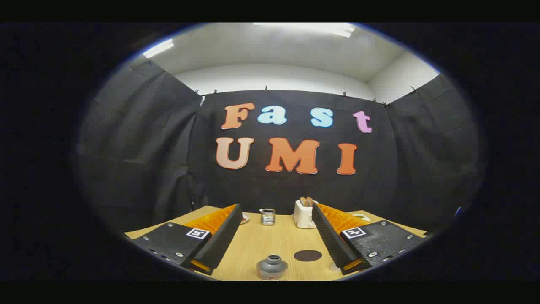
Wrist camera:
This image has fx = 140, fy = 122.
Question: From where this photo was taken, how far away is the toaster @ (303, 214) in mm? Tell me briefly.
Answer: The toaster @ (303, 214) appears at a camera distance of 622 mm.

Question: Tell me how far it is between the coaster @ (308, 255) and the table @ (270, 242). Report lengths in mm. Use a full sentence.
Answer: The distance from the coaster @ (308, 255) to the table @ (270, 242) is 185 mm.

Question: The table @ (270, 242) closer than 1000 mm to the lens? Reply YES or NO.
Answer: YES

